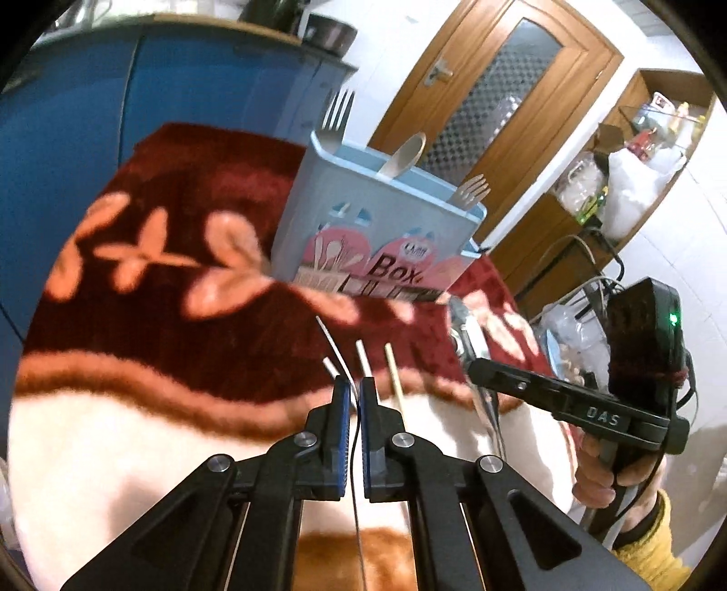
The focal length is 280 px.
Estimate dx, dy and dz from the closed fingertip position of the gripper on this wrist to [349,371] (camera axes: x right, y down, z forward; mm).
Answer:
(-5, 7, 63)

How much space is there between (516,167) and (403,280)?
145.4 cm

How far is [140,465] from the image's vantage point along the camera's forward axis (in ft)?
0.314

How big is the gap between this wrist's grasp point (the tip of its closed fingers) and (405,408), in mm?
82

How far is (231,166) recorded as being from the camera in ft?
0.943

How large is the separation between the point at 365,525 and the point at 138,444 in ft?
0.443

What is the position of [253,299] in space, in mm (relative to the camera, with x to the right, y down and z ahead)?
(-74, -8, 192)

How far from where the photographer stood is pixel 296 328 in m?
0.195

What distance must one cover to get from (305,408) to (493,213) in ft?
5.261

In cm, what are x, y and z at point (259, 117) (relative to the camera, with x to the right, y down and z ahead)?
(-34.5, -68.6, 77.7)

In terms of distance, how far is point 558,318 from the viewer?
586 millimetres

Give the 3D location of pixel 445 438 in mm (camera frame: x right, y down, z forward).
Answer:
(68, 98, 193)

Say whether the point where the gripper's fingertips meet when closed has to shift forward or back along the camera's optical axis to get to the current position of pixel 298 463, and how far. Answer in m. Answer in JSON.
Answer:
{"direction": "back", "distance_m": 0.060}

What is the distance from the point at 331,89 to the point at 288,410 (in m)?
1.509

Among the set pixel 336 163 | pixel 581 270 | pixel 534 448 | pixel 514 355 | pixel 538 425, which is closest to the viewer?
pixel 336 163

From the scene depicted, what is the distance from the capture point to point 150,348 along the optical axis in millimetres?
135

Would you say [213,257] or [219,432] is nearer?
[219,432]

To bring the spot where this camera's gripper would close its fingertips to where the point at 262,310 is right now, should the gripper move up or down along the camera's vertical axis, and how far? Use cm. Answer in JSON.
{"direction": "up", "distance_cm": 3.5}

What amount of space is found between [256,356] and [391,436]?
0.115 meters

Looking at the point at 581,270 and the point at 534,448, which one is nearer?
the point at 534,448

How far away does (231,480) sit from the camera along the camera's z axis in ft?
0.200

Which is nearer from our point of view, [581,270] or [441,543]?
[441,543]

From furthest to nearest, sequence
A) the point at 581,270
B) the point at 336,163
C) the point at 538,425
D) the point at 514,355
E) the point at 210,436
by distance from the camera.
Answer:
the point at 581,270, the point at 514,355, the point at 538,425, the point at 336,163, the point at 210,436

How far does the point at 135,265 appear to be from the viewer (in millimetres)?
158

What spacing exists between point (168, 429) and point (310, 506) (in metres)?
0.088

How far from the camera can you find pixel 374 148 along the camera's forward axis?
4.485ft

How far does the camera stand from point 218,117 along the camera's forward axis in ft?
1.943
